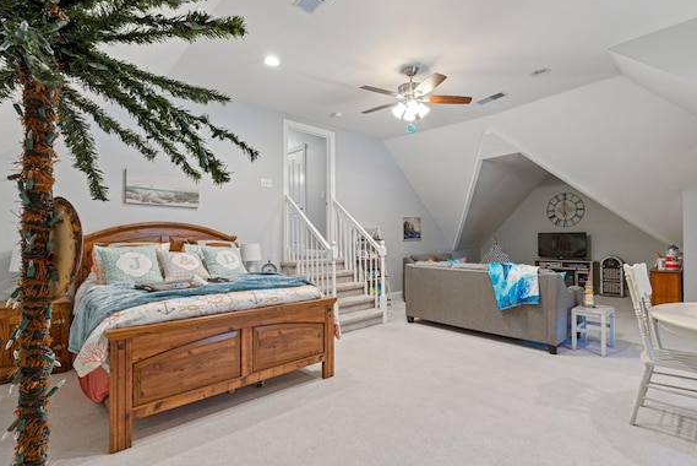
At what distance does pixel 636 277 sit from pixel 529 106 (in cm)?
336

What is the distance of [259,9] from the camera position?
3038mm

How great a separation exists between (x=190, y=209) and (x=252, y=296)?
240 centimetres

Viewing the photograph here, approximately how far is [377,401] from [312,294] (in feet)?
3.27

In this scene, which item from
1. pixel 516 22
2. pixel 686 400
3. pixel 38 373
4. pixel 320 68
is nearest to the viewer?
pixel 38 373

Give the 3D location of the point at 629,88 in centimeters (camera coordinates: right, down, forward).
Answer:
(318, -163, 409)

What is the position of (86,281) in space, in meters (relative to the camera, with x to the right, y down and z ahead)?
(-2.54, 0.47, 3.74)

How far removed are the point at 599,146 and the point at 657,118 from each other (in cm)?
78

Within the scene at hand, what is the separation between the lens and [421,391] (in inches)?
113

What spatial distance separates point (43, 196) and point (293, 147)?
690 cm

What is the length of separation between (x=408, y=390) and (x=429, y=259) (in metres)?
4.42

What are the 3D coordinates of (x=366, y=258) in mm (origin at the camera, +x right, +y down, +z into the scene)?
(270, 364, 5345)

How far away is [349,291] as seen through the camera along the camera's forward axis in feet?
17.4

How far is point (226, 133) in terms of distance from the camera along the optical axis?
0.73 m

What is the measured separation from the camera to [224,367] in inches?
104

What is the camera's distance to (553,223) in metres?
8.50

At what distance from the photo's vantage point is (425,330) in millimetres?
4718

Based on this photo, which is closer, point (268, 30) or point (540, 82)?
point (268, 30)

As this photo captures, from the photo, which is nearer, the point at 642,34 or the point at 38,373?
the point at 38,373

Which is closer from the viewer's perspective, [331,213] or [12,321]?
[12,321]

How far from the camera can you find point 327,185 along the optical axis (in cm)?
631

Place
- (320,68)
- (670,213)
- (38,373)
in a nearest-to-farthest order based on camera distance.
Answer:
1. (38,373)
2. (320,68)
3. (670,213)

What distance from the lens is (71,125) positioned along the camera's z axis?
733 mm
